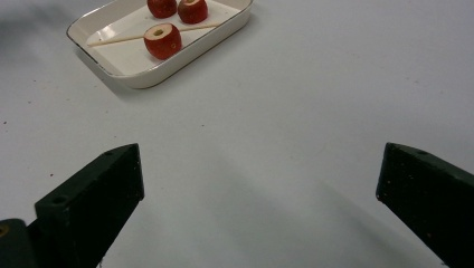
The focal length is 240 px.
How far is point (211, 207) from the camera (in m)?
0.13
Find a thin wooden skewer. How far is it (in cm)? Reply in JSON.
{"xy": [115, 40], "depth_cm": 24.5}
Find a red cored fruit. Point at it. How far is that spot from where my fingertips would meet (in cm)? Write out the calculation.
Where the fingertips would meet: at (255, 147), depth ≈ 11.2 cm
Red cored fruit: at (162, 37), depth ≈ 19.4 cm
Forward = object depth − fingertip depth = 19.4 − 11.2 = 8.2 cm
Right of the fingertips ≈ -6.8 cm
Down from the fingertips ≈ -8.4 cm
Total distance = √(forward² + right² + down²) = √(8.2² + (-6.8)² + (-8.4)²) = 13.6 cm
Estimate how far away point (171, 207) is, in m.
0.13
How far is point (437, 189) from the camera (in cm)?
6.6
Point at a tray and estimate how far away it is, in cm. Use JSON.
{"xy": [122, 19], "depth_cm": 27.4}
